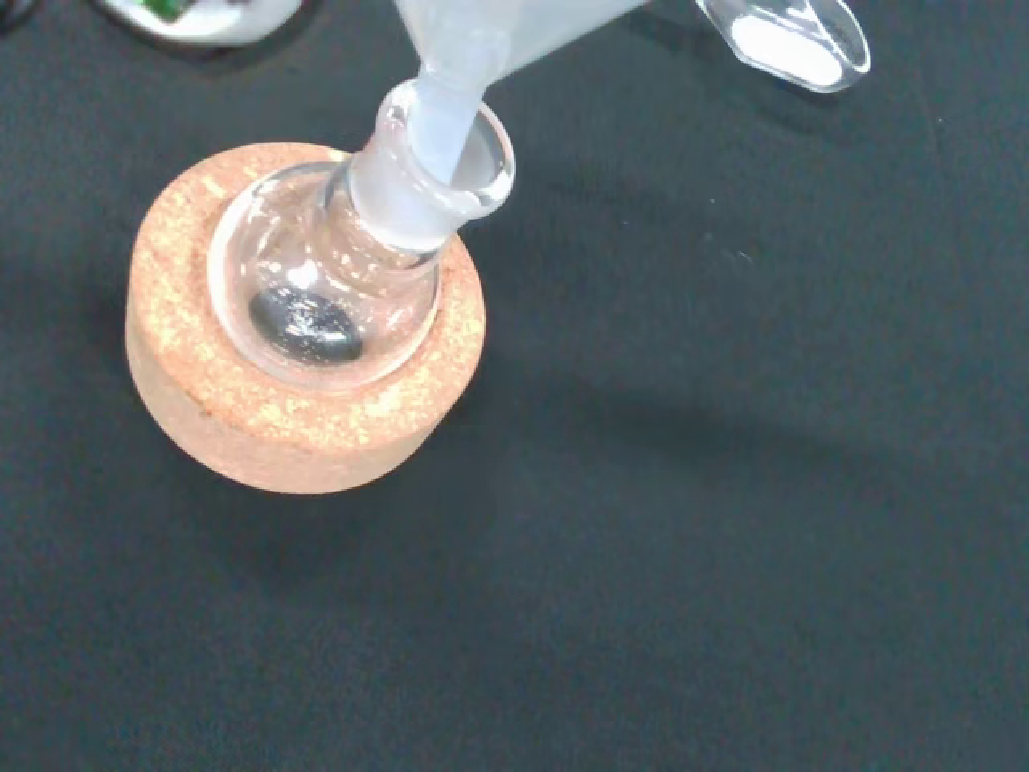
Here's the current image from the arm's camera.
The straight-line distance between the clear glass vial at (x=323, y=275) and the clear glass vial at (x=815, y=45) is 244 millimeters.
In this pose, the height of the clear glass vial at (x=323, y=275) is 91 millimeters.
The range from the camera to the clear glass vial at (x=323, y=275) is 200 millimeters.
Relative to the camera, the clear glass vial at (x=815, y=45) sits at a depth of 364 millimeters.
